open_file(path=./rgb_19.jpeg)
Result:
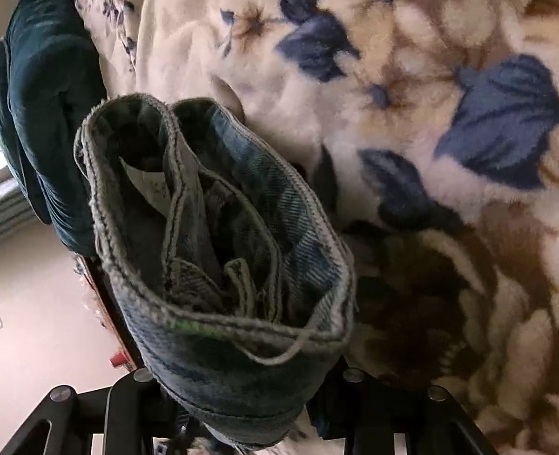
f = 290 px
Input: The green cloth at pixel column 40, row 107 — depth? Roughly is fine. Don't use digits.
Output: thirty-five centimetres
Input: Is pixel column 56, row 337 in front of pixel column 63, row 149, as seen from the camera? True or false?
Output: false
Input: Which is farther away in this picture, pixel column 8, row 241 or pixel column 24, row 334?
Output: pixel column 8, row 241
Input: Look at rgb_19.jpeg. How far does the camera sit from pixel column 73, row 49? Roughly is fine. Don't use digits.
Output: thirty-two centimetres
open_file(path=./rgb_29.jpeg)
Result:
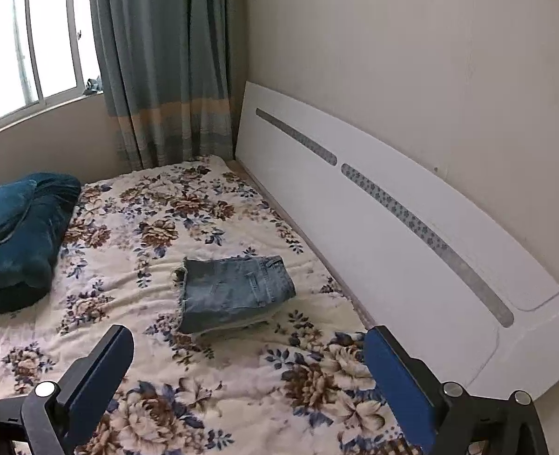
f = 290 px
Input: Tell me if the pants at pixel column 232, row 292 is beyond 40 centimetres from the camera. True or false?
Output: true
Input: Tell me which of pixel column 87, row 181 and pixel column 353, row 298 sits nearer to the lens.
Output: pixel column 353, row 298
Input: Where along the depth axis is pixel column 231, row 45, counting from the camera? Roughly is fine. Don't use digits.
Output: one hundred forty-seven centimetres
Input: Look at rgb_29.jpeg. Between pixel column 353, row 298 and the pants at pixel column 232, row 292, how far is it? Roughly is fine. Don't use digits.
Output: forty-three centimetres
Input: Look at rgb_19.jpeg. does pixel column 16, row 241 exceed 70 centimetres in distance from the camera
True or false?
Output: true
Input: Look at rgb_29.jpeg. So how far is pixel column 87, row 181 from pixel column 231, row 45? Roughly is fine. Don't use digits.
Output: one hundred twenty-seven centimetres
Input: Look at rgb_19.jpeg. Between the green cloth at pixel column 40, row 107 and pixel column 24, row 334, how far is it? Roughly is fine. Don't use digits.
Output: one hundred seventy-three centimetres
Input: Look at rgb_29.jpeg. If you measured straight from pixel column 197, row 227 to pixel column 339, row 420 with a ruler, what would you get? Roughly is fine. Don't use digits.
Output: ninety-one centimetres
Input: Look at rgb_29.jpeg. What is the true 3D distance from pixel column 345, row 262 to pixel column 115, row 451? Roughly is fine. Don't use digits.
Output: ninety-four centimetres
